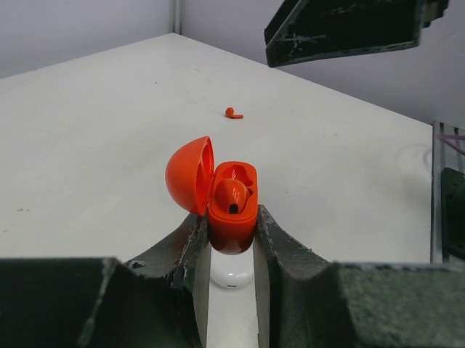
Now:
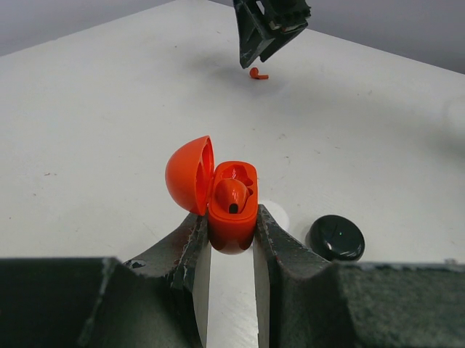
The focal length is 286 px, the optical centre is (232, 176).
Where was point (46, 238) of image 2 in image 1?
hidden
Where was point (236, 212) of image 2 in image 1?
moved
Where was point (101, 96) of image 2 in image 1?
[81, 130]
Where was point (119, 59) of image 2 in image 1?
[100, 93]
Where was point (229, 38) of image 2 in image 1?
[207, 77]
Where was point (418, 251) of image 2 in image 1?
hidden
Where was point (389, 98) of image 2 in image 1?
[351, 141]
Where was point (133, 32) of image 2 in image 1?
[115, 65]
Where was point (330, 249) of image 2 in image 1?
hidden
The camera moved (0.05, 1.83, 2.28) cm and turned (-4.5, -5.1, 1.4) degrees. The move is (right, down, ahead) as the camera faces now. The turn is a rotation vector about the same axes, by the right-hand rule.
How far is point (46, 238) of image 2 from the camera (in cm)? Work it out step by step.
Same point in image 1: hidden, so can't triangulate
Depth by eye ≈ 24.9 cm
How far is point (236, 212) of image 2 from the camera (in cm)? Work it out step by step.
Same point in image 1: it moved, so can't triangulate
Depth by eye ≈ 11.3 cm
